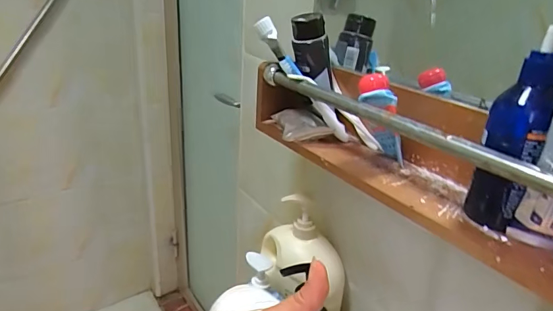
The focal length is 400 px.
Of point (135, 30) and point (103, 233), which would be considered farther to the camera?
point (103, 233)

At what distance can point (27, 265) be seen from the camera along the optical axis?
1.451 meters

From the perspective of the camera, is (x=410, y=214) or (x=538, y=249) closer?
(x=538, y=249)

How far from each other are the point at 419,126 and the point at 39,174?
1406mm

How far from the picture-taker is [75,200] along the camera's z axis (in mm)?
1526

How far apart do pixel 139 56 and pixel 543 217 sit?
142.1cm

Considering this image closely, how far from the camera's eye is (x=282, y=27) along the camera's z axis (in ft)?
3.907

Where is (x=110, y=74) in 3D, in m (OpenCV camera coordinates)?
(-0.603, -0.294, 1.481)

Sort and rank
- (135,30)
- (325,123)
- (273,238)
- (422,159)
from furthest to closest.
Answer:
1. (135,30)
2. (273,238)
3. (325,123)
4. (422,159)

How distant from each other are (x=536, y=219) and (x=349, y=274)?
0.370 meters

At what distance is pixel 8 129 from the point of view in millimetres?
1298

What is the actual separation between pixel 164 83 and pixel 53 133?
1.375ft

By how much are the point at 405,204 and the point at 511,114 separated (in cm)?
12.3

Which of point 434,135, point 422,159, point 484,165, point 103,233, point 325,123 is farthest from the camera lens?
point 103,233

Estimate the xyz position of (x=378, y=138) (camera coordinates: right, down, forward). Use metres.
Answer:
(0.125, -0.021, 0.488)

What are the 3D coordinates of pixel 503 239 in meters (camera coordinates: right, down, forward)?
(0.197, 0.073, 0.345)

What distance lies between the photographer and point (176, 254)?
1633 millimetres

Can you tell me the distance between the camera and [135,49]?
146.2 centimetres

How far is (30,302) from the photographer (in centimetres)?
146.7

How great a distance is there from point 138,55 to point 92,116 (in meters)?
0.285

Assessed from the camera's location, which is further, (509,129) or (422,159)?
(422,159)

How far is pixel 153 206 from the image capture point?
1611 mm

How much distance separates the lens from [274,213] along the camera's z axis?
2.992 ft
